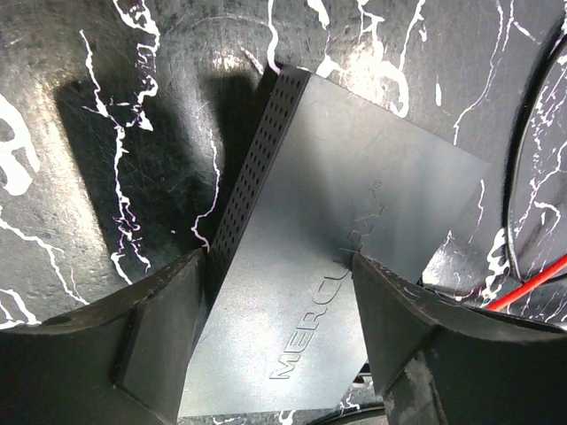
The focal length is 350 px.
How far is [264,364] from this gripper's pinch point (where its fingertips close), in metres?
0.051

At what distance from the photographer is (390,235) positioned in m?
0.148

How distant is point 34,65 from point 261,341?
0.128m

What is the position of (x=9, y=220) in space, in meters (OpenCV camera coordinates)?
(-0.095, 0.001, 0.118)

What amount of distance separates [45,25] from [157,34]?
3.0 centimetres

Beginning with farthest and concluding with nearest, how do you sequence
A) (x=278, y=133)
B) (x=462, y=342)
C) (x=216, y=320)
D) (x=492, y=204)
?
(x=492, y=204) → (x=216, y=320) → (x=278, y=133) → (x=462, y=342)

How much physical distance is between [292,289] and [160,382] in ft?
0.211

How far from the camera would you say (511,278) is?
252 millimetres

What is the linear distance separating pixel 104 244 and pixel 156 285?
5.0cm

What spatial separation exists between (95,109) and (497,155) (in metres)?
0.193

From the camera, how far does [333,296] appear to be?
0.153m

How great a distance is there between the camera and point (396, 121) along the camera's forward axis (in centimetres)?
12.1

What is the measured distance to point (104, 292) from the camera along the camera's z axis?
0.471ft

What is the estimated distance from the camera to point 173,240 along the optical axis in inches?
5.65

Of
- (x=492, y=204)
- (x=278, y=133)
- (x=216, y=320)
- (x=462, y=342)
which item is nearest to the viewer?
(x=462, y=342)

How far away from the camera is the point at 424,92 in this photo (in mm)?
153

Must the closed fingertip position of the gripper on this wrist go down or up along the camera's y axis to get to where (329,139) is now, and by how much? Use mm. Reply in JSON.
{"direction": "up", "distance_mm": 45}

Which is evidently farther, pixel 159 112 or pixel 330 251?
pixel 330 251

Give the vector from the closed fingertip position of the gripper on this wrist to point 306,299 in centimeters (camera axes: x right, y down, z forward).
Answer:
(1.1, 1.7, -0.1)

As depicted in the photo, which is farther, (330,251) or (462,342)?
(330,251)

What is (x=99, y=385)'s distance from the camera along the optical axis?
0.061 metres

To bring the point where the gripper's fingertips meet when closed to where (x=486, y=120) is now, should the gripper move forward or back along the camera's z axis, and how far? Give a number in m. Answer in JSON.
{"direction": "forward", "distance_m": 0.023}

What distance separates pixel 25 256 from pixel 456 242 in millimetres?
217

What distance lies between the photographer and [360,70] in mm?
137

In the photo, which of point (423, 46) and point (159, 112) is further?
point (423, 46)

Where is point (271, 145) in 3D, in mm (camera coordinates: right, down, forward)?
(-4, -24, 116)

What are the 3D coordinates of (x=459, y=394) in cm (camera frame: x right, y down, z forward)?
(3.2, 3.3, 6.3)
